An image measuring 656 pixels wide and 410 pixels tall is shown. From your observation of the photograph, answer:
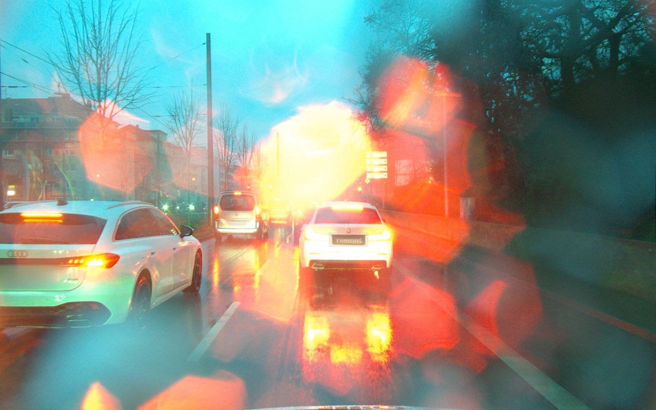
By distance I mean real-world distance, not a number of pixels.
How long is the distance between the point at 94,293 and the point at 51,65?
11417mm

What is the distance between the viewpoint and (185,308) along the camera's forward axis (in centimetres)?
785

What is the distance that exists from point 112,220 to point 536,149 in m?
15.8

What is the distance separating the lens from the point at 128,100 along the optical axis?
1503cm

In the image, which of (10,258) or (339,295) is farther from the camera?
(339,295)

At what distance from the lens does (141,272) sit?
602cm

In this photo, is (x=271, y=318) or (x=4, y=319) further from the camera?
(x=271, y=318)

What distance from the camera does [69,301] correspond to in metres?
5.03

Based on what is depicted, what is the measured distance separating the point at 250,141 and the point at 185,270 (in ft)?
124

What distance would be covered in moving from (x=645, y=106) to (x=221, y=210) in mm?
14358

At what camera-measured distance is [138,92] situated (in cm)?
1503

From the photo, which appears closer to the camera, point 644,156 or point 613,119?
point 644,156

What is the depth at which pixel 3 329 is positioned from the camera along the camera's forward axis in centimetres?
490

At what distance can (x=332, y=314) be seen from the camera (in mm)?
9872

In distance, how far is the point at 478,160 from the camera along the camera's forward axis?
18498 millimetres

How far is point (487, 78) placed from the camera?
67.8ft

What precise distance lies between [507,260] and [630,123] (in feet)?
14.4

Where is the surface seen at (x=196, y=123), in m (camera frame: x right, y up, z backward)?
(-6.33, 3.44, -25.48)

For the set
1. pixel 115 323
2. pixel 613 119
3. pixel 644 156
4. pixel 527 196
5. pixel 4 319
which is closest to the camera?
pixel 4 319

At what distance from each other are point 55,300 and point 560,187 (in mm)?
11274

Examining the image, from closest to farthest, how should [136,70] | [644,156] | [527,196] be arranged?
[644,156], [136,70], [527,196]

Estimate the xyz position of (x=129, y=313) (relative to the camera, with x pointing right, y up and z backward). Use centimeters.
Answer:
(-197, -103, -532)

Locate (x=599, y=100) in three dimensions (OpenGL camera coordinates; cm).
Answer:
(485, 176, -1006)
